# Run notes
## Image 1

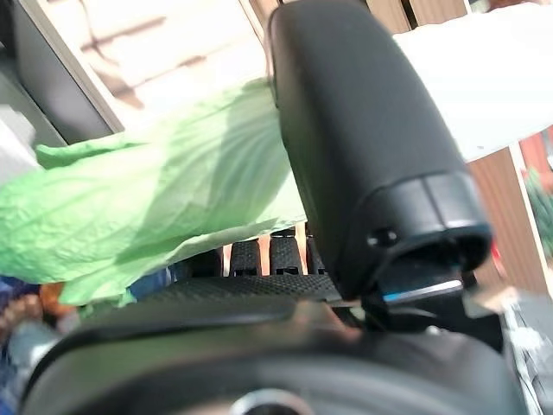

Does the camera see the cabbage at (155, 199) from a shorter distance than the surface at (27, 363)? Yes
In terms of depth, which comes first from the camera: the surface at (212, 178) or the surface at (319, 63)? The surface at (319, 63)
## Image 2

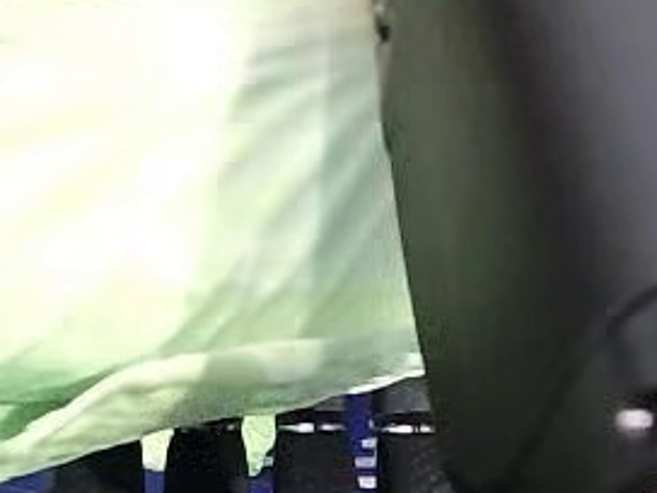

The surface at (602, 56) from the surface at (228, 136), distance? 2.6 inches
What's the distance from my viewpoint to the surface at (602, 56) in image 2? 2.1 inches
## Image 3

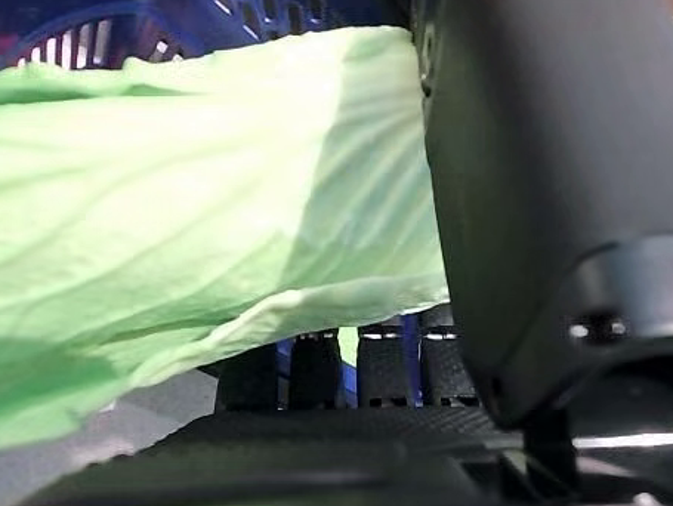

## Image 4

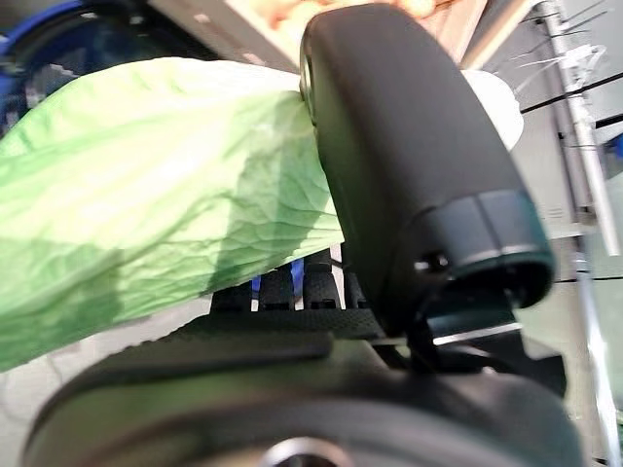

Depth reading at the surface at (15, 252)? 3.6 inches
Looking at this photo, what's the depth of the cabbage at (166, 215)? 4.0 inches
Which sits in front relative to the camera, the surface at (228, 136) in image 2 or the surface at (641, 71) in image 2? The surface at (641, 71) in image 2
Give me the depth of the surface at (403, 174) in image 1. 1.9 inches
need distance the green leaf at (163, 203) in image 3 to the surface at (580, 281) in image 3 3.4 inches
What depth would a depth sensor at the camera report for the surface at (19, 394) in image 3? 4.2 inches
